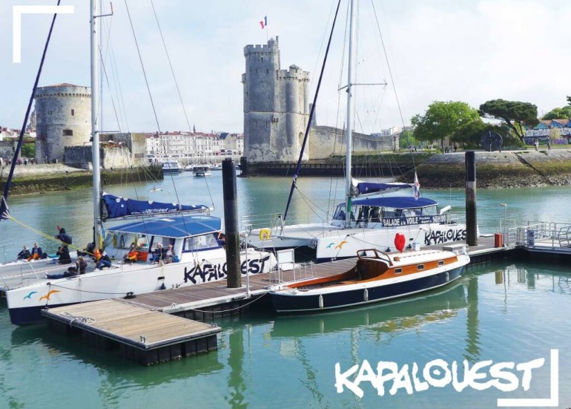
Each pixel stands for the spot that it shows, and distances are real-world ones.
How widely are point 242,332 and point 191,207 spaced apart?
531 cm

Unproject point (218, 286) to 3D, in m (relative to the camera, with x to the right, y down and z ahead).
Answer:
(-1.63, 2.00, 16.31)

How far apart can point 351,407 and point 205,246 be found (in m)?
7.44

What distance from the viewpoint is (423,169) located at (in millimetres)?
59156

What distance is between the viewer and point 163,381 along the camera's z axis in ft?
38.5

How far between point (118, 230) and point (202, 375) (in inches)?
243

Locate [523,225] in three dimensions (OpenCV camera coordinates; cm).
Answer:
(1122, 98, 3166)

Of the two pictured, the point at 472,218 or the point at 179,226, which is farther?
the point at 472,218

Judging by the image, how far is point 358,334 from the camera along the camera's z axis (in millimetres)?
14375

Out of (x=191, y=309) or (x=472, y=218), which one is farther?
(x=472, y=218)

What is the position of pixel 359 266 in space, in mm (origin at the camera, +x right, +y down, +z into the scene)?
(1829, 1525, 16625)

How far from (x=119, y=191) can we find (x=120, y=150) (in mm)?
18427

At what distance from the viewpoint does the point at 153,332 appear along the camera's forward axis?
12.6 meters

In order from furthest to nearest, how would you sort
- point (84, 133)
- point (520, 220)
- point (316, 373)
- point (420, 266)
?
point (84, 133), point (520, 220), point (420, 266), point (316, 373)

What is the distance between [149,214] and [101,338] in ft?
17.3

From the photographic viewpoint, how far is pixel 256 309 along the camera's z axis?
51.9ft

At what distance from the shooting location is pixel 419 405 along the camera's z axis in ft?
34.6

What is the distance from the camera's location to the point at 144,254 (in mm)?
16406

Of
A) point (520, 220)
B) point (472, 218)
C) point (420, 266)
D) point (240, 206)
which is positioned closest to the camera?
point (420, 266)

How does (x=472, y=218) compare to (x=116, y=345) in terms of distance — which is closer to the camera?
(x=116, y=345)

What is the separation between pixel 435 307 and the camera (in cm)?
1655

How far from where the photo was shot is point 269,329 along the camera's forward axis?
14703 mm

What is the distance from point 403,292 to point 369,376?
5.19m
